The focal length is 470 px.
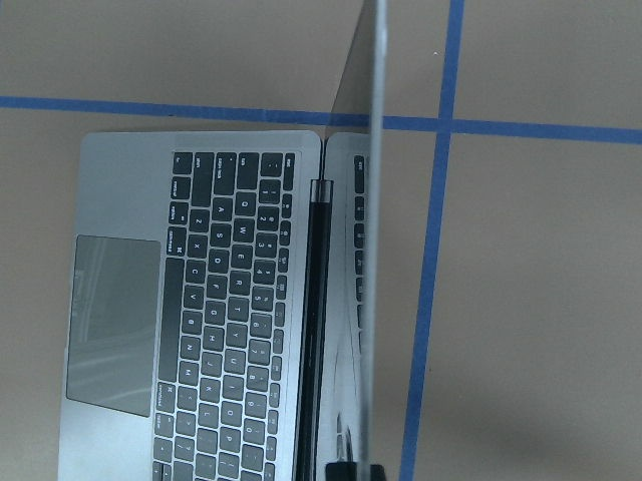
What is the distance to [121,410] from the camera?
372 millimetres

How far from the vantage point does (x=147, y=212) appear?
1.215 ft

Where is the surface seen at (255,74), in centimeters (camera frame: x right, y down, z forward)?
(-5.1, -13.1, 36.4)

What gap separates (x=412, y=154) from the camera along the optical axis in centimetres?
33.9

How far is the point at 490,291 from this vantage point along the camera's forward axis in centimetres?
32.7

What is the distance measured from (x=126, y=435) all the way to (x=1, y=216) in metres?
0.220

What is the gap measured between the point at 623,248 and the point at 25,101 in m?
0.486

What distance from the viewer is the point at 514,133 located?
326 mm

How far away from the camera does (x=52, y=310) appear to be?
15.49 inches

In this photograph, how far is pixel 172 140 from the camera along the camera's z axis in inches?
14.69

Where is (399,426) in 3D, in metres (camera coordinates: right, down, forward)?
(0.057, 0.134, 0.338)

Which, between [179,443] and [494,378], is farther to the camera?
[179,443]

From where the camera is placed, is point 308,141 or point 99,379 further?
point 99,379

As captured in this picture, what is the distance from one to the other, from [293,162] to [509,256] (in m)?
0.168

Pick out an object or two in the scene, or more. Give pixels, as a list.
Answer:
- lid (373, 251)

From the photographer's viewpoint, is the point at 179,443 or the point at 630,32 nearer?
the point at 630,32

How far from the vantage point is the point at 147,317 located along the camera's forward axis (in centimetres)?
36.9

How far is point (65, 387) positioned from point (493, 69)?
41.7 cm
